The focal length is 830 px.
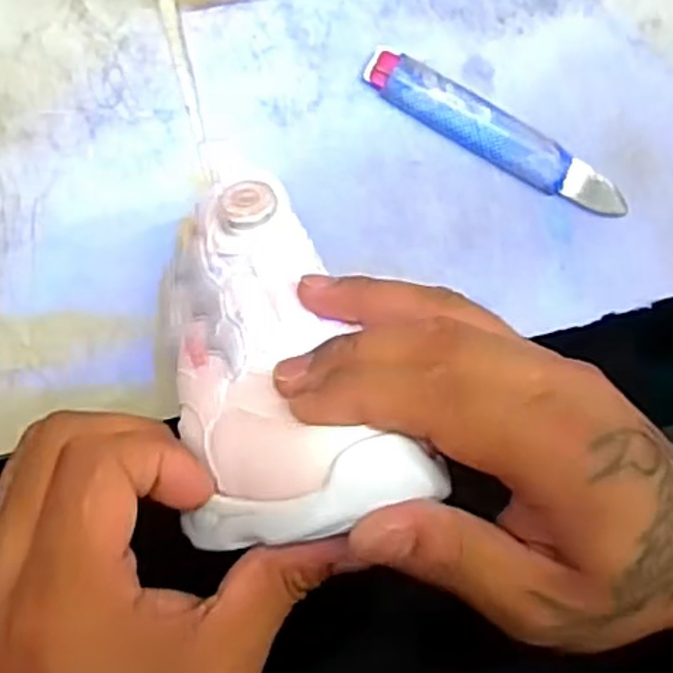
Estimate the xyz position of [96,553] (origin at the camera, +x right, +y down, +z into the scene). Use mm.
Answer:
(-66, 58, 244)

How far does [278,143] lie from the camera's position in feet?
1.471

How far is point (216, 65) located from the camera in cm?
44.0

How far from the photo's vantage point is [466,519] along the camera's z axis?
0.852ft

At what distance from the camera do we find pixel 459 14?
45.6 cm

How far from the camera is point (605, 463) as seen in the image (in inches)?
9.77

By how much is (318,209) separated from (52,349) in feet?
0.513

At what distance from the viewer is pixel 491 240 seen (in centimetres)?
46.5

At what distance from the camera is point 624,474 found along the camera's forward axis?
0.825 feet

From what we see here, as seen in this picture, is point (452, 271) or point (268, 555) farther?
point (452, 271)

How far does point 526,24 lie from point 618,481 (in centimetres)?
30.8

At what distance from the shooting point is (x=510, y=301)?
0.468 metres

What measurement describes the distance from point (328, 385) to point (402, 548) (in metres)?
0.052

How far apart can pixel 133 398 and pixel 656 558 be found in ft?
0.920

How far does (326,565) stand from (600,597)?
8.4cm

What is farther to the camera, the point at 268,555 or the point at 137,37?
the point at 137,37

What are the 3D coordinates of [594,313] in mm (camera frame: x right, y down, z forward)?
(149, -15, 476)

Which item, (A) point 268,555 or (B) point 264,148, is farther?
(B) point 264,148

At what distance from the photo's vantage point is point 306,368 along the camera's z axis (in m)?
0.273

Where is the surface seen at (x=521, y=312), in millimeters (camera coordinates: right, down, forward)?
(106, -16, 470)

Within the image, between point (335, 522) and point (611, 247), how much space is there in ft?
0.953
